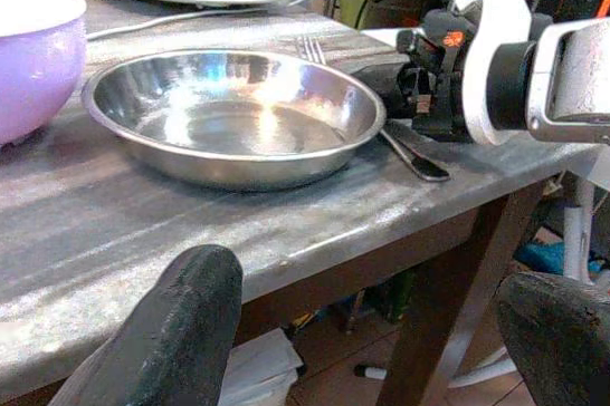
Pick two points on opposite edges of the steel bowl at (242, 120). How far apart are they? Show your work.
Physical span ≈ 14.1 cm
Endpoints: (90, 113), (381, 127)
Apparent span = √((381 - 90)² + (127 - 113)²) = 291 px
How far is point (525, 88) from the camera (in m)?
0.24
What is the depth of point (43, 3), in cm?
24.7
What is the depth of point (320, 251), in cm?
20.6
